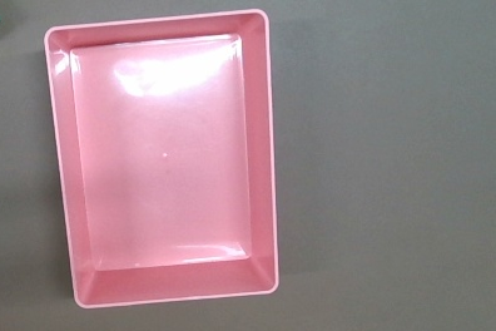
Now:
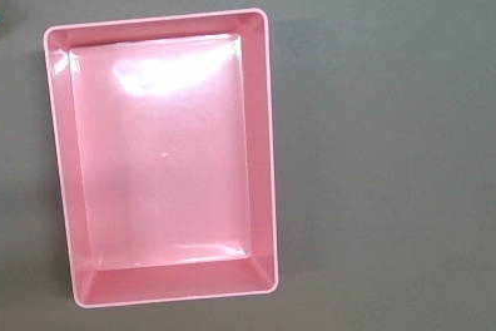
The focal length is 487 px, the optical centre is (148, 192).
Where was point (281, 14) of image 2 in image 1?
[281, 15]
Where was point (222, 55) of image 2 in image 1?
[223, 56]
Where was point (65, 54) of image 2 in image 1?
[66, 54]
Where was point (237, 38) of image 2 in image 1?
[238, 38]
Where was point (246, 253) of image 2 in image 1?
[246, 254]
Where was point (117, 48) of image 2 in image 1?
[117, 48]
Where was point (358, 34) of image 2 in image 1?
[359, 35]
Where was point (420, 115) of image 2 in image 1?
[420, 116]
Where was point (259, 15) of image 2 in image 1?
[260, 16]
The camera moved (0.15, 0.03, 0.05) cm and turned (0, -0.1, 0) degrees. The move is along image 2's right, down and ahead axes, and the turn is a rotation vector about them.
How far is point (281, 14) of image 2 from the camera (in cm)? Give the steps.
Match in image 1: (281, 15)
Lens distortion: small
Without the rotation = (281, 15) rotated by (0, 0.1, 0) degrees = (282, 15)
Parallax in x = 282 − 281 = 1 px, too small to triangulate
Depth ≈ 60.3 cm
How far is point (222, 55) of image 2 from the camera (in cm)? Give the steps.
Match in image 1: (223, 56)
Lens distortion: small
Without the rotation = (223, 56) rotated by (0, 0.1, 0) degrees = (224, 56)
Parallax in x = 224 − 222 = 2 px, too small to triangulate
Depth ≈ 61.1 cm
